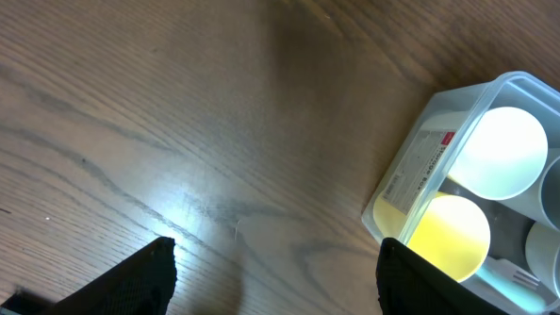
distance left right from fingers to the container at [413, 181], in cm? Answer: From here, 12.1 cm right.
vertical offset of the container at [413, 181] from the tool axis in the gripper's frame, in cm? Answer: Go 7.0 cm down.
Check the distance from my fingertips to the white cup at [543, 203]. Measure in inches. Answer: roughly 11.2 in
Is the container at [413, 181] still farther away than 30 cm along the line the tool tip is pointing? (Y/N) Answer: N.
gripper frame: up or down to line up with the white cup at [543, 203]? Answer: Move the gripper down.
